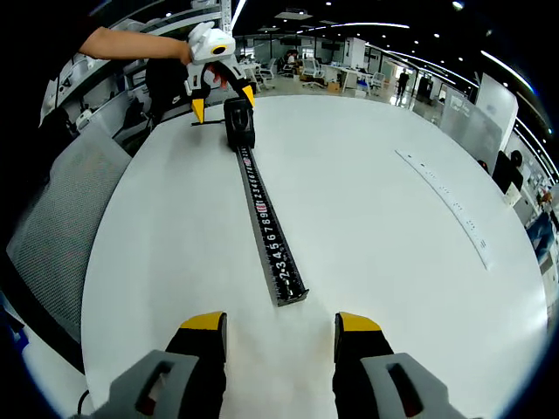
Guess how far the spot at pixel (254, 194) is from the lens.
It's about 21.1 cm away.

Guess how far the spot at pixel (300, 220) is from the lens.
It's about 19.2 cm away.

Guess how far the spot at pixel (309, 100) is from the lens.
It's about 52.7 cm away.

